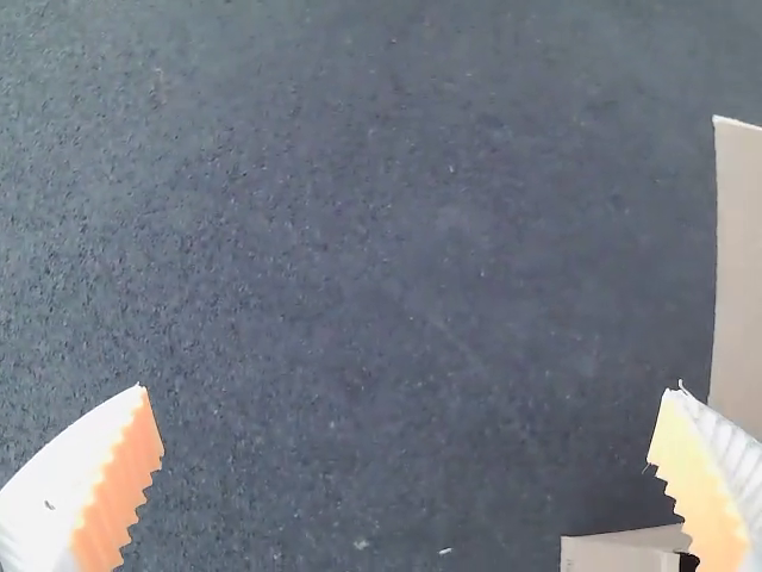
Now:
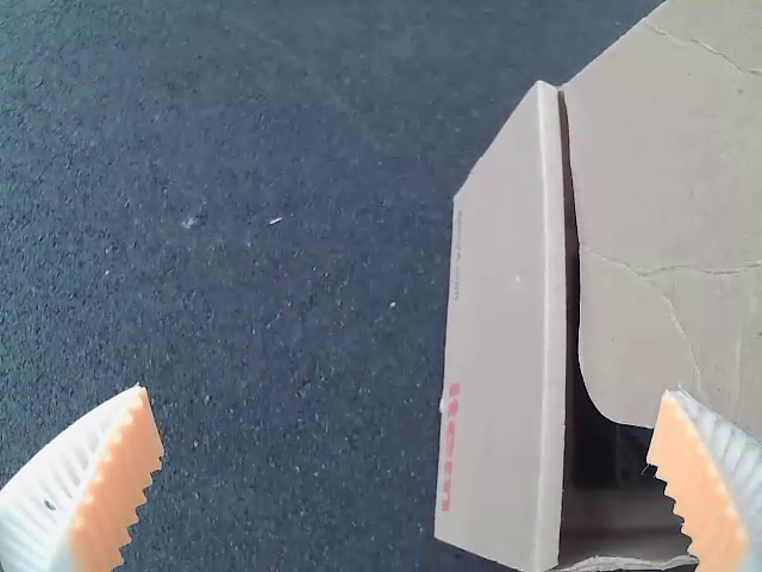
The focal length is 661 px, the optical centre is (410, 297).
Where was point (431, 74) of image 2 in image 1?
[611, 397]
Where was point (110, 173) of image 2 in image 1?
[281, 478]
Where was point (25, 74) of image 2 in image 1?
[172, 324]
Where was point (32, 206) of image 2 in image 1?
[193, 494]
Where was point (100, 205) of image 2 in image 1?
[271, 511]
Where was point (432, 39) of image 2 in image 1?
[618, 352]
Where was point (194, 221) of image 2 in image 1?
[370, 543]
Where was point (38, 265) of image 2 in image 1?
[203, 555]
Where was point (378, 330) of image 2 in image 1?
out of view
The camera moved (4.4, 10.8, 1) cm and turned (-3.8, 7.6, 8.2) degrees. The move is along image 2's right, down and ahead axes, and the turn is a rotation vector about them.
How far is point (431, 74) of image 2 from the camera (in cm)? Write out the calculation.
In image 1: (611, 397)
Lens distortion: too large to triangulate
Estimated depth ≈ 26.4 cm
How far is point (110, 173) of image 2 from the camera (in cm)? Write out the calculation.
In image 1: (281, 478)
Lens distortion: too large to triangulate
Estimated depth ≈ 22.2 cm
